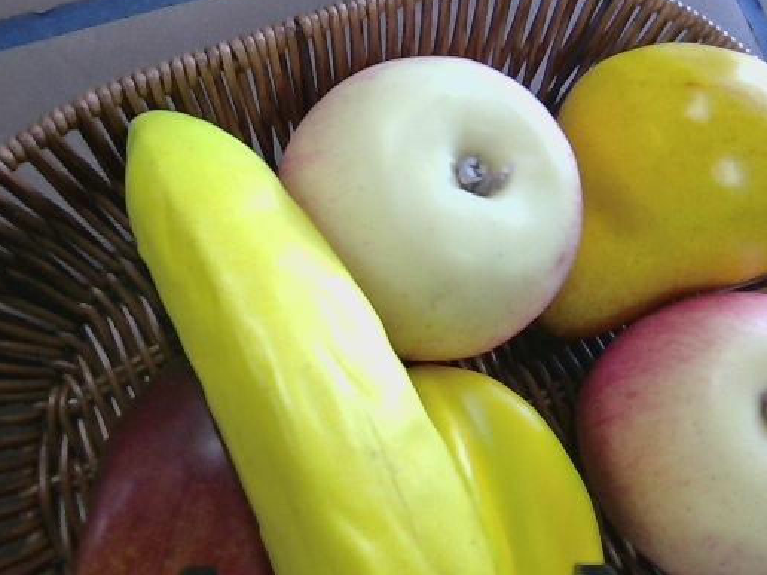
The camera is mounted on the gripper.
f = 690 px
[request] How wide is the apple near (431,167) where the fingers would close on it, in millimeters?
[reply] About 63 mm
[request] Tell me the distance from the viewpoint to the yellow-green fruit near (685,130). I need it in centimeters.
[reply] About 17.8 cm
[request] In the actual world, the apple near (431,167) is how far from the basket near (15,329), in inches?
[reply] About 4.8 in
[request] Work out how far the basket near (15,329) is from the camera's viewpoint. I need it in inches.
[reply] About 7.5 in
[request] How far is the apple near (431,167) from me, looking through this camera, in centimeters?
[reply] About 15.9 cm
